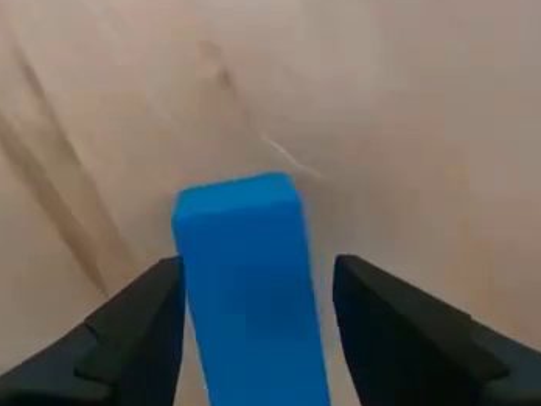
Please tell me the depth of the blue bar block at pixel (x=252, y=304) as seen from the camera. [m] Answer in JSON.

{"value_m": 0.114}

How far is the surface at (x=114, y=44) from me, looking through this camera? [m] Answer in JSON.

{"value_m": 0.129}

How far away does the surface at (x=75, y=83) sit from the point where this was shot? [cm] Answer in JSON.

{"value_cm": 13.0}

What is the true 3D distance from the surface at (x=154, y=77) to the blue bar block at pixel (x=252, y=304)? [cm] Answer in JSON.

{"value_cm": 6.5}

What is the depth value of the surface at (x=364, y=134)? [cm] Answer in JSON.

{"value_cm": 14.4}

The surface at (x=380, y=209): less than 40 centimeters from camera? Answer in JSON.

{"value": true}

